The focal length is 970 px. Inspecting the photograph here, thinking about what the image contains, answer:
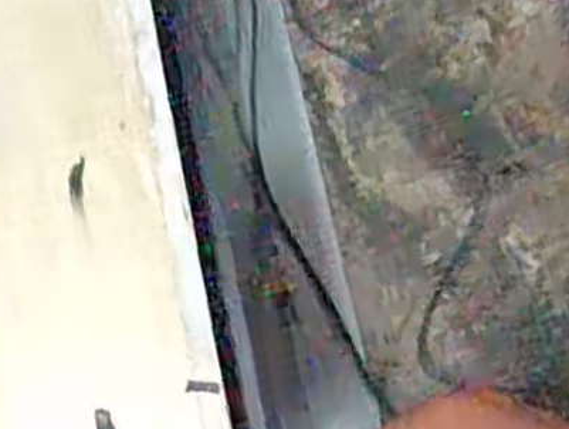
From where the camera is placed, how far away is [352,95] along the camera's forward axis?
1398 millimetres

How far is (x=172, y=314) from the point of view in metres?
0.69

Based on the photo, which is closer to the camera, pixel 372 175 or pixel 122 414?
pixel 122 414

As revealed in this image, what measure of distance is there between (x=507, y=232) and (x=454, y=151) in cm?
14.0

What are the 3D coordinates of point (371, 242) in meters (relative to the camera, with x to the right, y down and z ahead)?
(0.121, 0.038, 1.359)

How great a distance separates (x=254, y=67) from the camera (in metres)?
1.40

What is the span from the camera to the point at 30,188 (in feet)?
2.33

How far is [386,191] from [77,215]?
0.74 meters

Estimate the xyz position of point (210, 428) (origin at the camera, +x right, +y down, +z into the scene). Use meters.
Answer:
(-0.048, 0.141, 0.669)

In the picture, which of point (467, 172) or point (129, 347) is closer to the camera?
point (129, 347)

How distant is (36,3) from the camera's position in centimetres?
73.7

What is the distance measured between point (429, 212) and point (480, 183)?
8.7 centimetres

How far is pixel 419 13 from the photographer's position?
1.49m

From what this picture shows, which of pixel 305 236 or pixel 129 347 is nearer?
pixel 129 347

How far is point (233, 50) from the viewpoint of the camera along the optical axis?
140.5cm

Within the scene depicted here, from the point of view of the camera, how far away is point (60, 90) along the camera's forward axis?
72.0 centimetres

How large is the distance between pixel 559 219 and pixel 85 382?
2.901ft

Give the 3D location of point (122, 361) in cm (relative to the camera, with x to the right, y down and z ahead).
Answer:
(-10.9, 9.9, 68.4)

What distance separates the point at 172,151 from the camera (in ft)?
2.30

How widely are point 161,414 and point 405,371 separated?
673mm

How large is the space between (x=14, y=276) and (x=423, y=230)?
30.64 inches
